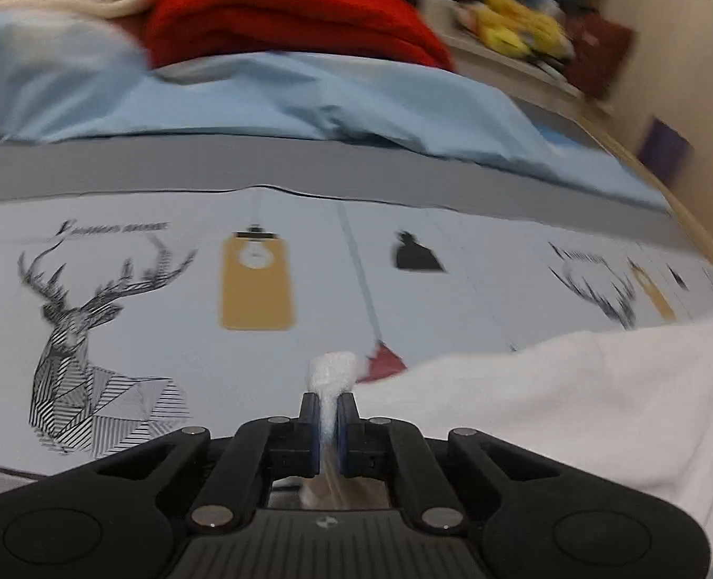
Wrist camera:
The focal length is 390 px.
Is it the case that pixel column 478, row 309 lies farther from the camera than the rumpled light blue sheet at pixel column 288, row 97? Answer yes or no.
No
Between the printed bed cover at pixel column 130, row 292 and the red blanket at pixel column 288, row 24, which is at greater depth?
The red blanket
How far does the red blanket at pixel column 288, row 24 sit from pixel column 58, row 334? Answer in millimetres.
550 millimetres
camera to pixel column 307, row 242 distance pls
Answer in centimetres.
39.0 centimetres
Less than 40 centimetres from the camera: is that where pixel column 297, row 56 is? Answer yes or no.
No
